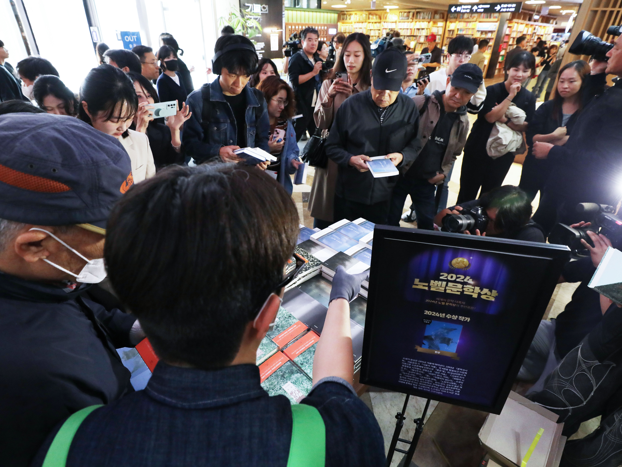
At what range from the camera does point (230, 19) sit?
7.91 meters

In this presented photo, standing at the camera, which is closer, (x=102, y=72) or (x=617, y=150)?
(x=102, y=72)

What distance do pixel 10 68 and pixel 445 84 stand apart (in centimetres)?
576

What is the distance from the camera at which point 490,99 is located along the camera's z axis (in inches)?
124

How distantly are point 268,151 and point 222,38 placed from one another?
928mm

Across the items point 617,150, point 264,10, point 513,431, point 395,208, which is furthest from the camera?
point 264,10

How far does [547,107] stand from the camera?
3.13 meters

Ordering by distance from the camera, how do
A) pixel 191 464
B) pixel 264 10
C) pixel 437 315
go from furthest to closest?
pixel 264 10 > pixel 437 315 > pixel 191 464

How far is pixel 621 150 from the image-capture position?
1.99m

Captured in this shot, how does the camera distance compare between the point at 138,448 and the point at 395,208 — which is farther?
the point at 395,208

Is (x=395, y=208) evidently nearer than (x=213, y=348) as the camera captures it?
No

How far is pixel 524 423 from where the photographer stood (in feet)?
4.55

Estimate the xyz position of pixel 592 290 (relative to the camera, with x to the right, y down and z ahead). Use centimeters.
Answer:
(155, 31, 188)

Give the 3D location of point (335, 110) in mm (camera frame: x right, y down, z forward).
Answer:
(220, -1133, 3048)

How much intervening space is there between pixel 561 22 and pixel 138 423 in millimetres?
23024

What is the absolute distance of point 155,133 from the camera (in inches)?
96.6

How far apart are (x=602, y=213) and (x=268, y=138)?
7.43 feet

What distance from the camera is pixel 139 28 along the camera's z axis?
22.7 feet

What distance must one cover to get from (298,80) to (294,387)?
15.8 feet

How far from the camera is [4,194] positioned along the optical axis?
646 millimetres

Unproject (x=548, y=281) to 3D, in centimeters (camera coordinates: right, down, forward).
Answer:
(55, 11, 79)

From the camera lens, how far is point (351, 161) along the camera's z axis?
232cm

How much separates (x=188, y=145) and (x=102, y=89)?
840 millimetres
